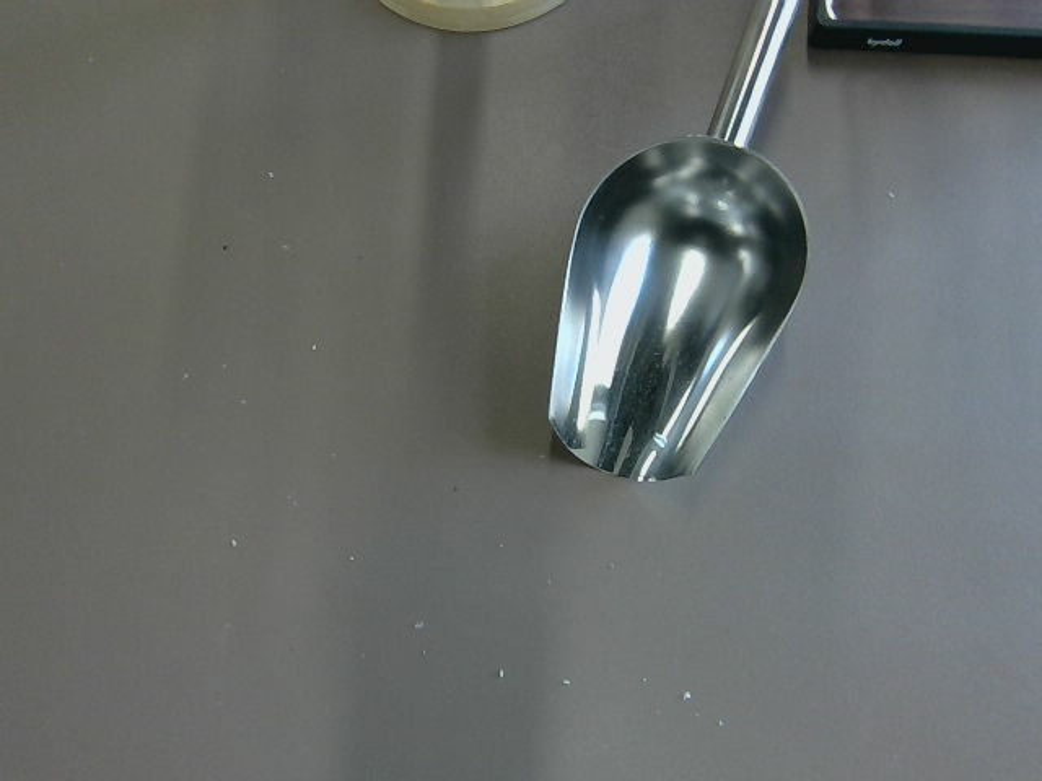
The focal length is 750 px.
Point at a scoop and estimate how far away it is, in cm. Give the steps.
Position in the image: (689, 244)
Opposite edges: (581, 217), (804, 254)
Size in pixels = sqrt((804 - 581)^2 + (254 - 217)^2) = 226 px
True size ≈ 9.4 cm
Depth = focal length * true size / size in pixels = 750 * 9.4 / 226 = 31.2 cm
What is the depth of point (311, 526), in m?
0.35
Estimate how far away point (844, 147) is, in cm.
35.0
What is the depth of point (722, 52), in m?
0.36
